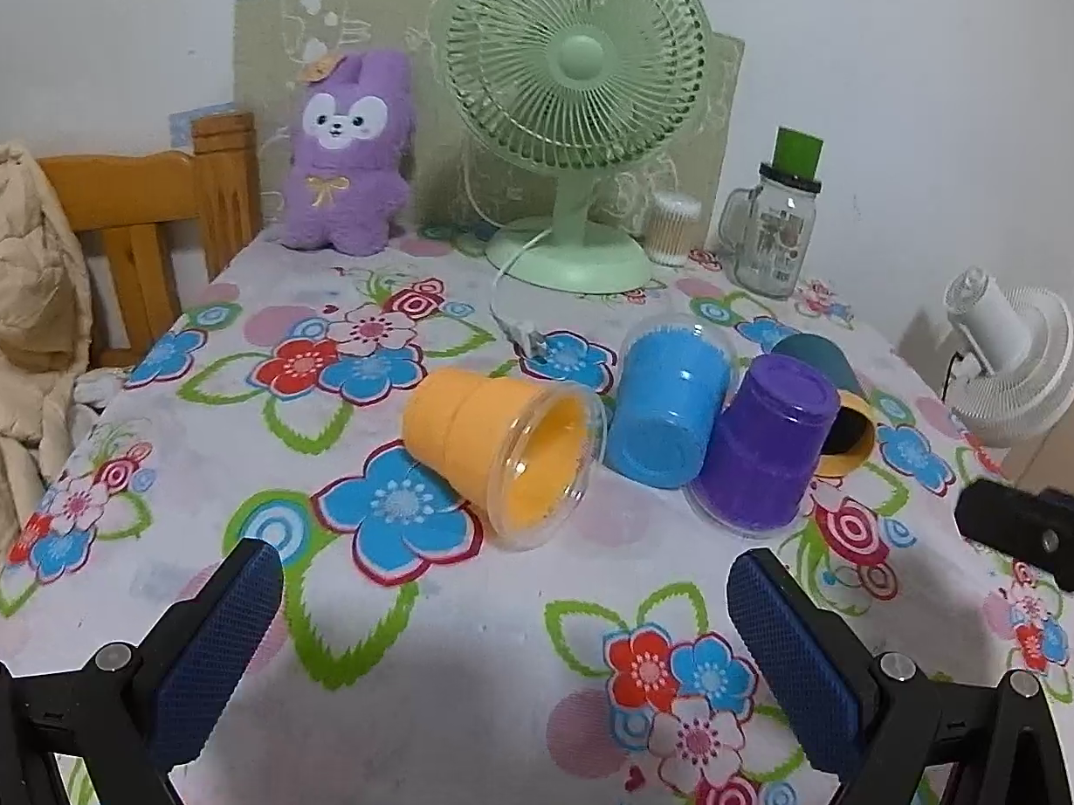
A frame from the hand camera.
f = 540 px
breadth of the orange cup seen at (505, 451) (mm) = 94
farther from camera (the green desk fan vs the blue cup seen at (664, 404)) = green desk fan
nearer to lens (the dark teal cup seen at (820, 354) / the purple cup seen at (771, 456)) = purple cup
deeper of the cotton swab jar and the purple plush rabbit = cotton swab jar
